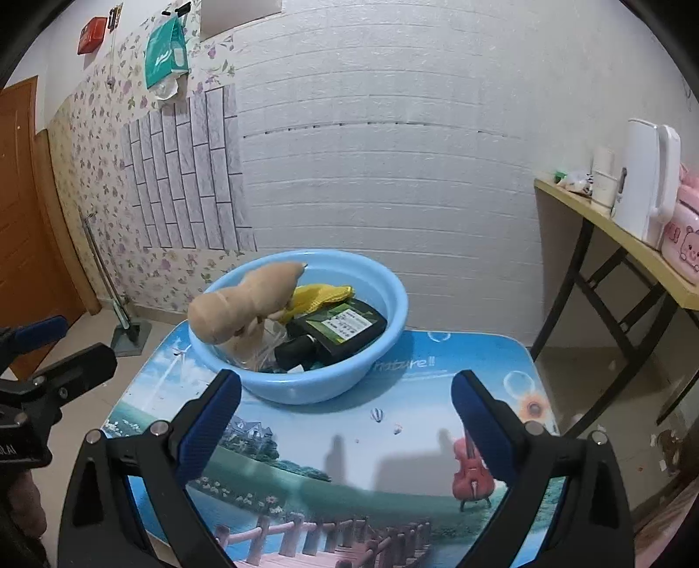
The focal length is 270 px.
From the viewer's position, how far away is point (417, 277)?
85.6 centimetres

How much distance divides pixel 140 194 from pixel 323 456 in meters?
1.206

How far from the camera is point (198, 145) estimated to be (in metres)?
0.701

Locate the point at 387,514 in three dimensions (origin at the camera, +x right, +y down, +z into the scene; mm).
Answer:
(36, 196, 178)

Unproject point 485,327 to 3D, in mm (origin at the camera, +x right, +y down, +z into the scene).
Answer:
(523, 122, 918)

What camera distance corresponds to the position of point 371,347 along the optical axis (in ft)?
0.758

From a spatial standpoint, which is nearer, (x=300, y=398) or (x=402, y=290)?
(x=300, y=398)

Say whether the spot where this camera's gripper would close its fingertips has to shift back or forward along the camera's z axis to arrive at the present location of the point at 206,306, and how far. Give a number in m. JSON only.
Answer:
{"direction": "forward", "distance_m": 0.070}

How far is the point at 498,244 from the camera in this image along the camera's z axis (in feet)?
2.405

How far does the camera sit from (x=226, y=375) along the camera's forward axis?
99mm

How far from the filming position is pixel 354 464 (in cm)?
22.6

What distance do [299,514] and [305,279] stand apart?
320mm

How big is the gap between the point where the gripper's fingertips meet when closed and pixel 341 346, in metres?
0.107

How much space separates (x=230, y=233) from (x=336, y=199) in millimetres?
413

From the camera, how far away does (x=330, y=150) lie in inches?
26.47

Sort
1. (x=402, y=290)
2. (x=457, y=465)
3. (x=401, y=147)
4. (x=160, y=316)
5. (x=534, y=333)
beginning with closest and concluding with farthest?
(x=457, y=465), (x=402, y=290), (x=401, y=147), (x=534, y=333), (x=160, y=316)

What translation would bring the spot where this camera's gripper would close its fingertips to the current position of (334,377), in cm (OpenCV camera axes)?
(-1.1, 3.0, 8.0)

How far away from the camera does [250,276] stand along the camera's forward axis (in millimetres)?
239

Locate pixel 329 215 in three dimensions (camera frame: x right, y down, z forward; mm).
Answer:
(-55, -241, 790)

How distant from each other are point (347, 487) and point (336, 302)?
195mm

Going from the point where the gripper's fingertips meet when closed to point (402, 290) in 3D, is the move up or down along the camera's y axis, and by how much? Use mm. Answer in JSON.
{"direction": "up", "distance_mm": 42}

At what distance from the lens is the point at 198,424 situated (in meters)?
0.069

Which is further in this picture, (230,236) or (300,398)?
(230,236)

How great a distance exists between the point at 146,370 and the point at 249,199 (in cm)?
64.0

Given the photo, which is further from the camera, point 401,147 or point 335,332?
point 401,147

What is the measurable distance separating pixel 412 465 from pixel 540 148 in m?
0.821

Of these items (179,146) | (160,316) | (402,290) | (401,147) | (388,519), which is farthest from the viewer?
(160,316)
